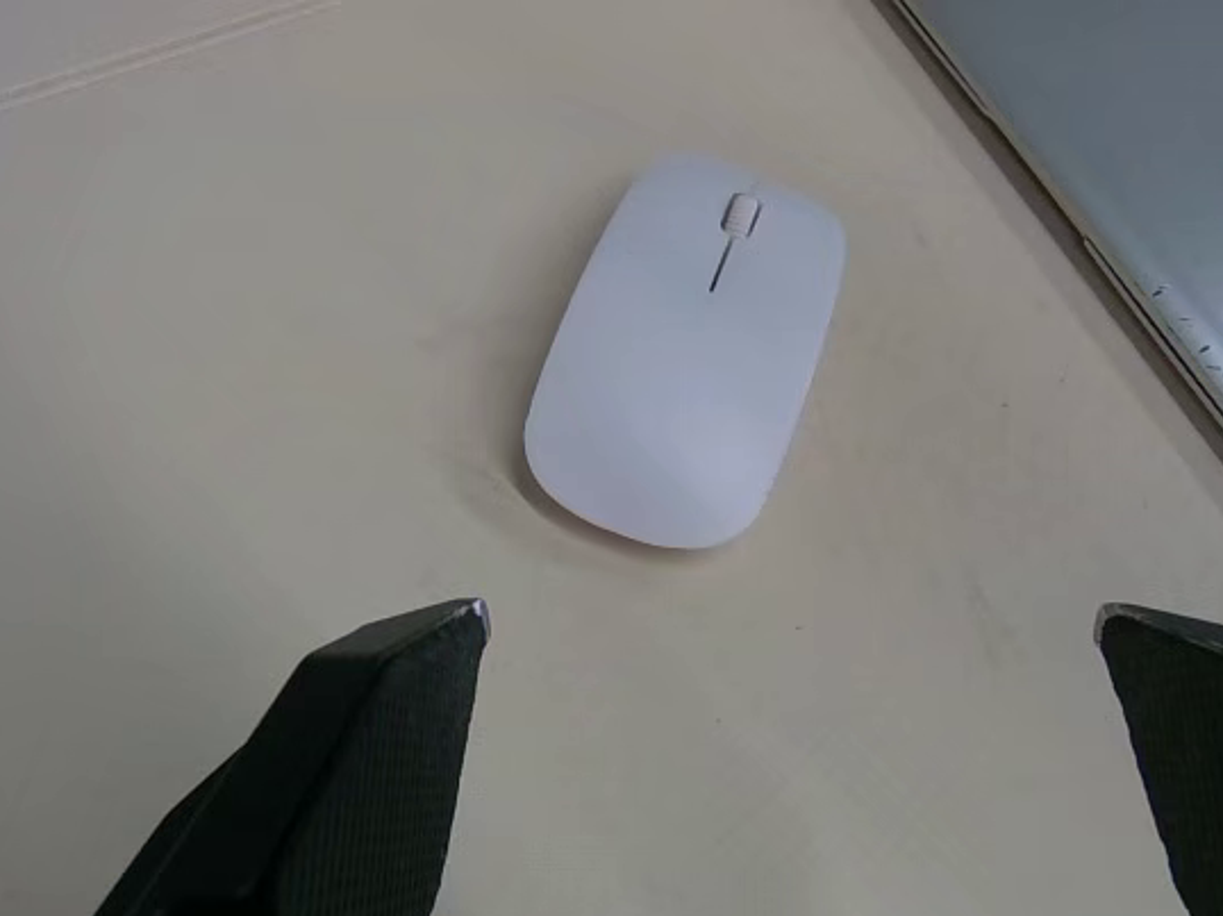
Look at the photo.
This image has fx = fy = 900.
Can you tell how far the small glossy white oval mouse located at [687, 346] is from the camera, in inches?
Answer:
Approximately 7.3 in.
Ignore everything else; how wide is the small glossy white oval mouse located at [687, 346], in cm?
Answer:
Best guess: 5.5 cm.
